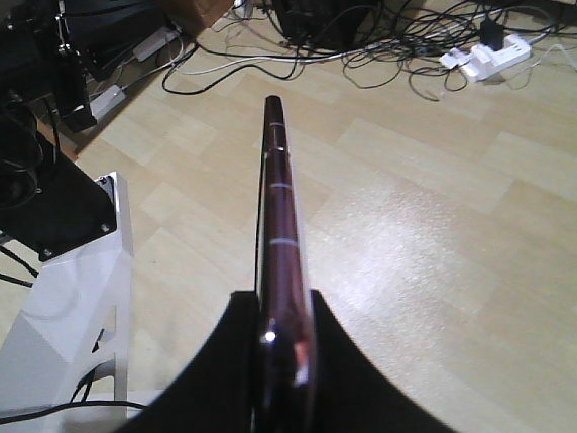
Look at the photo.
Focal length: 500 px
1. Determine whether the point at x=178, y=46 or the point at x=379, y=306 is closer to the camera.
point at x=379, y=306
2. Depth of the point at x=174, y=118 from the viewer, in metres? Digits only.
1.75
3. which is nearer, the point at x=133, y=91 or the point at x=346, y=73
point at x=346, y=73
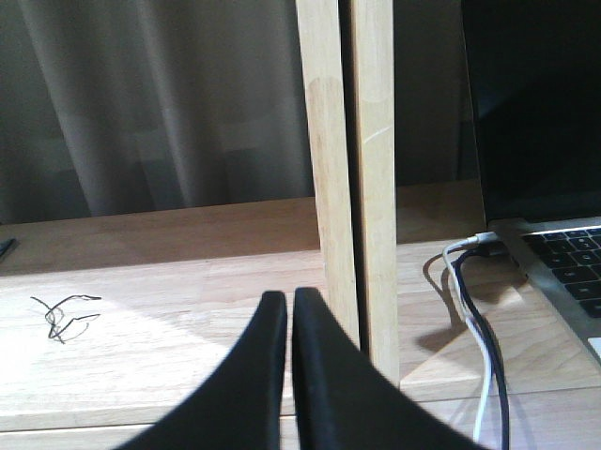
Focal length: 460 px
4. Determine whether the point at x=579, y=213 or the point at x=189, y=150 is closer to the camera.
point at x=579, y=213
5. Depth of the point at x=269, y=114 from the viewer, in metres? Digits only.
0.63
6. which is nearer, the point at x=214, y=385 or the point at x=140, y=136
point at x=214, y=385
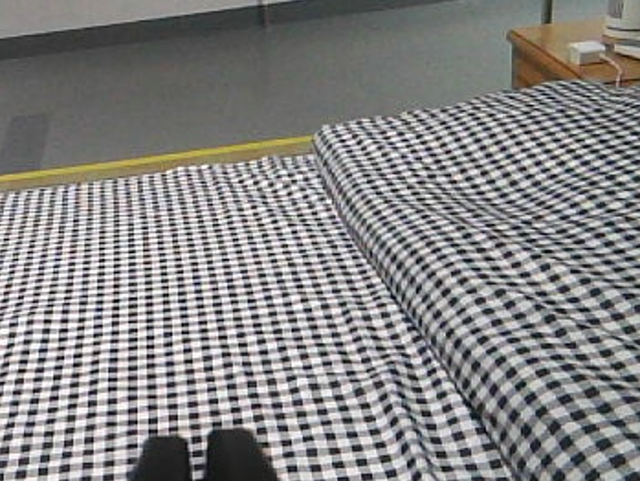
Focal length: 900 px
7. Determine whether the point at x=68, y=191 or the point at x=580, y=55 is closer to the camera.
point at x=68, y=191
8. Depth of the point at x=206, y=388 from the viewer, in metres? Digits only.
0.92
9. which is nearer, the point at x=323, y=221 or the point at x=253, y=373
point at x=253, y=373
